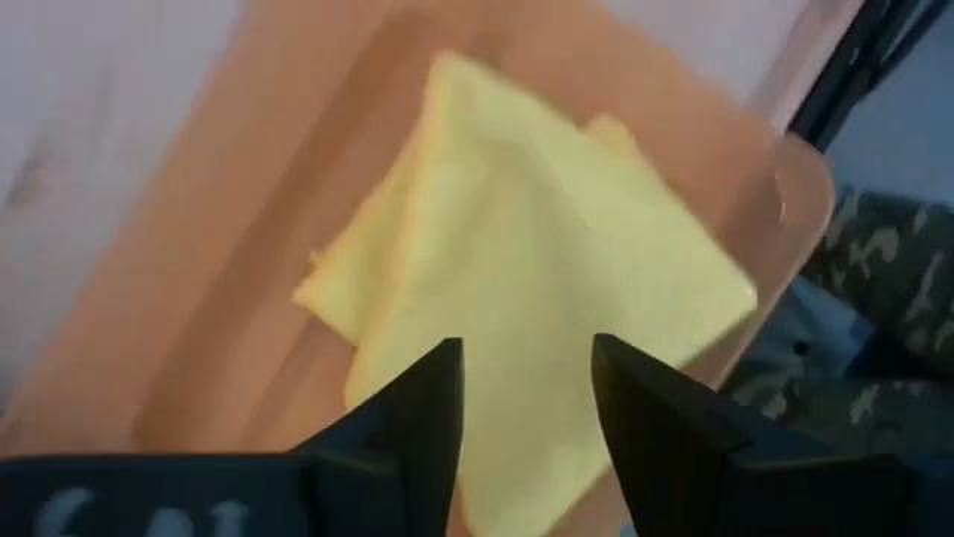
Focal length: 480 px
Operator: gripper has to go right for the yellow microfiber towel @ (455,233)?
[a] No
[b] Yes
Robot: [a] No
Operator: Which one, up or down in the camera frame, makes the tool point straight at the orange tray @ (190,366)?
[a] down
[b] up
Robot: [a] down
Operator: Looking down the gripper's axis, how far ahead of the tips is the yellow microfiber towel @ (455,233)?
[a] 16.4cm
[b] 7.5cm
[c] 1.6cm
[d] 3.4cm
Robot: [b] 7.5cm
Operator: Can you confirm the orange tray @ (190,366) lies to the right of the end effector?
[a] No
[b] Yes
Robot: [a] No
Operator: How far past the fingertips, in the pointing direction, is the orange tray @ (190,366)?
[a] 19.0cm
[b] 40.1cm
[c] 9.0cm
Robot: [c] 9.0cm
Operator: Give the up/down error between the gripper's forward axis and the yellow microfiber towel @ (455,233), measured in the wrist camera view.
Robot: Up: 0.9cm
